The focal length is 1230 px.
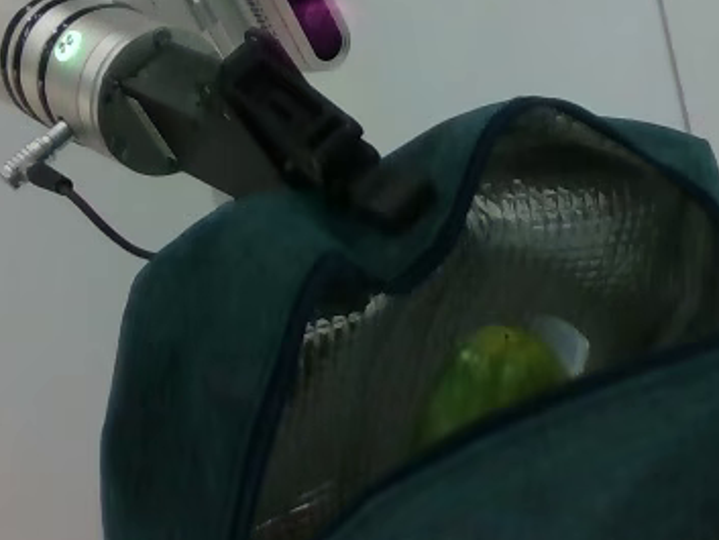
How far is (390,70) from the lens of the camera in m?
0.991

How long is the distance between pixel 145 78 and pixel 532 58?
0.422 metres

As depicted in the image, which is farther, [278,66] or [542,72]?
[542,72]

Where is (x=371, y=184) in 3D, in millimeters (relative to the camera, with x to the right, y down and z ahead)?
(4, -26, 370)

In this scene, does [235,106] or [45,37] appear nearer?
[235,106]

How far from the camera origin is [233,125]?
0.406 metres

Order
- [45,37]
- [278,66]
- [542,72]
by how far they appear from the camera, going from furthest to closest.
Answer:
[542,72]
[45,37]
[278,66]

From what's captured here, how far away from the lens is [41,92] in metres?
0.487

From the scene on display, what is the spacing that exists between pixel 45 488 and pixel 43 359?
0.154 meters

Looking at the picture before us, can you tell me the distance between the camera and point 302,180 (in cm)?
38.4

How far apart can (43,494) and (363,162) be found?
47.47 inches

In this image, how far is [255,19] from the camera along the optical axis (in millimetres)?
521

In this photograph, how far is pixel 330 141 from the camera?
376 mm

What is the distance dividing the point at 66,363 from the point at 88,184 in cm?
21.5

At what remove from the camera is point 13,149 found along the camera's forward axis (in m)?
1.447

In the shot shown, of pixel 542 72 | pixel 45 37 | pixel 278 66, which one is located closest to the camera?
pixel 278 66

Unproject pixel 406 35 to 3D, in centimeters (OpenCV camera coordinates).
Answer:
(3.6, -18.3, 95.5)

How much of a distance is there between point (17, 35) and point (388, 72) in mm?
525

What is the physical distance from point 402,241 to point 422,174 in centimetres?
2.3

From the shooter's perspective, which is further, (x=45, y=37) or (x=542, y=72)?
(x=542, y=72)

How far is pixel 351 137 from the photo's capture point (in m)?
0.379

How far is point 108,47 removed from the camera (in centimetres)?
46.1

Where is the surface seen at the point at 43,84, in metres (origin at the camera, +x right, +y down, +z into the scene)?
(-0.123, -0.072, 0.484)
